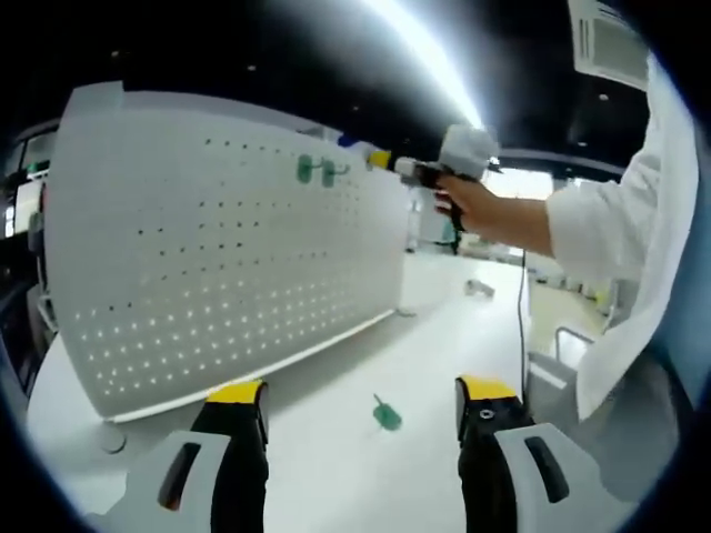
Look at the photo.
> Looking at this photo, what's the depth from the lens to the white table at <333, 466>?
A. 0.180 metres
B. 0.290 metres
A.
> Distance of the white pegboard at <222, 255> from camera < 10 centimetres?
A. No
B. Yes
A.
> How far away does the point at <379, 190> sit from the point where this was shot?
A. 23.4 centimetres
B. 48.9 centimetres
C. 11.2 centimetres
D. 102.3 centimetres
B.
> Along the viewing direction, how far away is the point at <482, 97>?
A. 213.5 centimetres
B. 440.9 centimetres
A.
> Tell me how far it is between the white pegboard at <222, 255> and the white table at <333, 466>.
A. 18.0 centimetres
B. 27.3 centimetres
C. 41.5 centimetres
B.
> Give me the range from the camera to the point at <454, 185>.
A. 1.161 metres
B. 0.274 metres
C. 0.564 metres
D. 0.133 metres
B.
